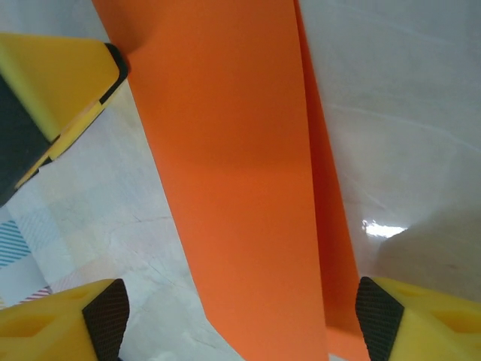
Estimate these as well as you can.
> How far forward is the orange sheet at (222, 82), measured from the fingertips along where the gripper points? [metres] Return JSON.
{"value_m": 0.042}
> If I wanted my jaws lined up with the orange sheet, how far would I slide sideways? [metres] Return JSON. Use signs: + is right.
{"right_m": -0.007}
